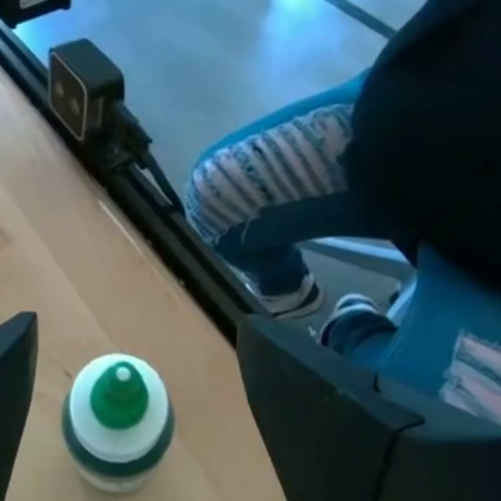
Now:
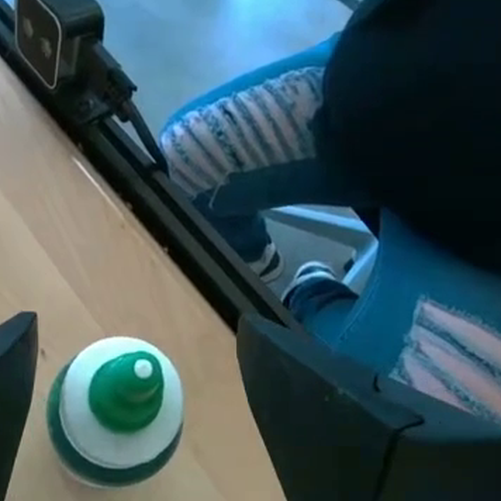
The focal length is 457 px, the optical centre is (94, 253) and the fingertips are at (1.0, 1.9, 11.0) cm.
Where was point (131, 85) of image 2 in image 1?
[147, 137]
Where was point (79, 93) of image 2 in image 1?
[104, 144]
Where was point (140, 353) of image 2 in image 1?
[122, 362]
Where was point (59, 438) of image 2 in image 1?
[72, 440]
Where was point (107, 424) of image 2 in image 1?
[105, 422]
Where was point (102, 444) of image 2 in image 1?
[103, 440]
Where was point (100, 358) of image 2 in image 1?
[98, 369]
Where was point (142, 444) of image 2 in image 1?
[137, 438]
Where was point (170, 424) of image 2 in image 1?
[159, 418]
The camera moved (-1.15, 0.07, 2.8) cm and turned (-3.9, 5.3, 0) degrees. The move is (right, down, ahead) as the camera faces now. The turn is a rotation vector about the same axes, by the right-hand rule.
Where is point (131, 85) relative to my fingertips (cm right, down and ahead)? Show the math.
Match in image 1: (147, 137)
Lens distortion: small
With the camera's turn undone = (147, 137) rotated by (3.9, -5.3, 0) degrees = (105, 104)
Shift in x = 105 - 131 = -26 px
Pixels from centre = 105 - 94 = 11 px
Depth = (focal length * move right - pixels from centre * move ahead) / shift = (457 * (-1.15) - 11 * 2.8) / (-26) = (-525.55 - 30.8) / (-26) = -556.35 / (-26) = 21.4 cm
Right of the camera = (x - centre x) * depth / focal length = (131 - 94) * 21.4 / 457 = 1.7 cm
Down from the camera = (y - centre y) * depth / focal length = (85 - 253) * 21.4 / 457 = -7.9 cm
Offset = (right, down, depth) - fingertips = (1.7, -7.9, 21.4) - (1.0, 1.9, 11.0) = (0.7, -9.8, 10.4) cm
Between the fingers? no
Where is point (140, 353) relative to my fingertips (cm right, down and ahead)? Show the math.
Match in image 1: (122, 362)
Lens distortion: small
With the camera's turn undone = (122, 362) rotated by (3.9, -5.3, 0) degrees = (80, 329)
Shift in x = 80 - 140 = -60 px
Pixels from centre = 80 - 94 = -14 px
Depth = (focal length * move right - pixels from centre * move ahead) / shift = (457 * (-1.15) - (-14) * 2.8) / (-60) = (-525.55 - (-39.2)) / (-60) = -486.35 / (-60) = 8.1 cm
Right of the camera = (x - centre x) * depth / focal length = (140 - 94) * 8.1 / 457 = 0.8 cm
Down from the camera = (y - centre y) * depth / focal length = (353 - 253) * 8.1 / 457 = 1.8 cm
Offset = (right, down, depth) - fingertips = (0.8, 1.8, 8.1) - (1.0, 1.9, 11.0) = (-0.2, -0.1, -2.9) cm
Between the fingers? maybe
